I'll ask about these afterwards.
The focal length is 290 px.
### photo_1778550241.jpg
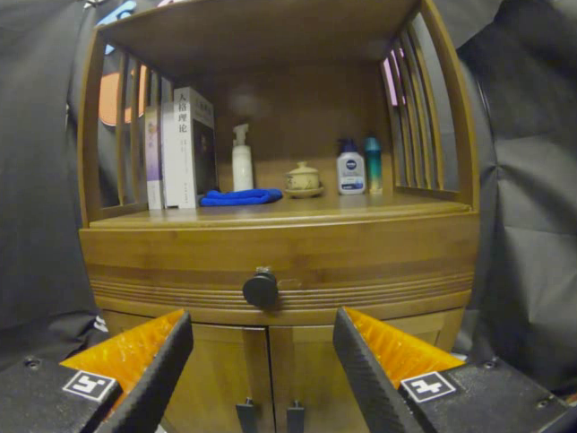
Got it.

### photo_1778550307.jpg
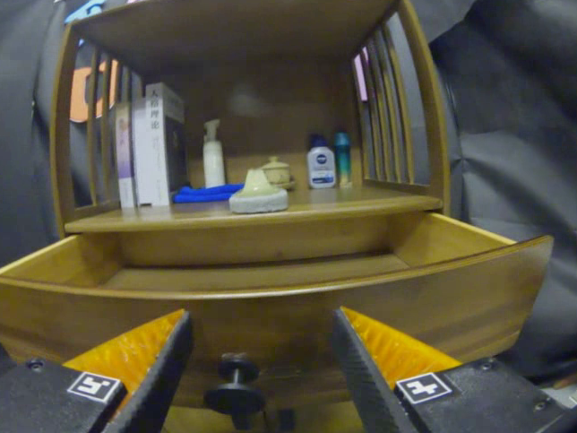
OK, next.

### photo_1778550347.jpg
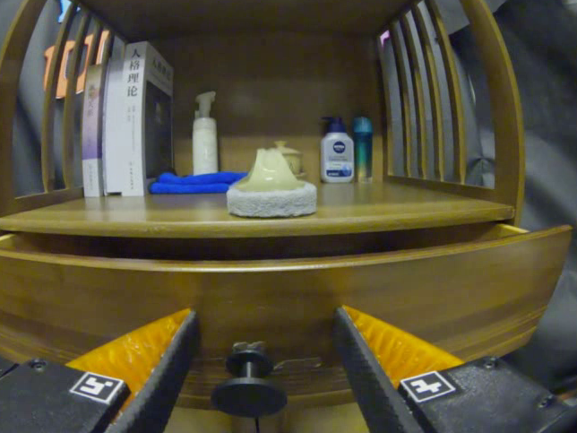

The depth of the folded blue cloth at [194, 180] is 16 inches.
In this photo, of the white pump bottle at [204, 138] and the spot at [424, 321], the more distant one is the white pump bottle at [204, 138].
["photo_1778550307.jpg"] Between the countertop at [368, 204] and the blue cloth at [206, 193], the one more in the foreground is the countertop.
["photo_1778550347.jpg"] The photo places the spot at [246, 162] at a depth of 21 inches.
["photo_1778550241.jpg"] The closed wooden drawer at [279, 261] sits 12 inches from the camera.
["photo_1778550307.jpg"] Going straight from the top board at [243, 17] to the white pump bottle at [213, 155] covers 14 inches.
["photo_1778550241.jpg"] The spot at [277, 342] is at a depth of 13 inches.
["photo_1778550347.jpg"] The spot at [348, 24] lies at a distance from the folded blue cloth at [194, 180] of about 18 inches.
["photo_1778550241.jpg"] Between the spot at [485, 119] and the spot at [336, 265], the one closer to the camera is the spot at [336, 265].
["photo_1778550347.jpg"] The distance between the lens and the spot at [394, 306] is 6 inches.
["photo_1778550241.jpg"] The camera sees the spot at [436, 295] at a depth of 12 inches.
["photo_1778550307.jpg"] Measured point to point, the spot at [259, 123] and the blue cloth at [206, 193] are 10 inches apart.
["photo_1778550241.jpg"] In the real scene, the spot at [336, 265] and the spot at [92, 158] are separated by 15 inches, point to point.
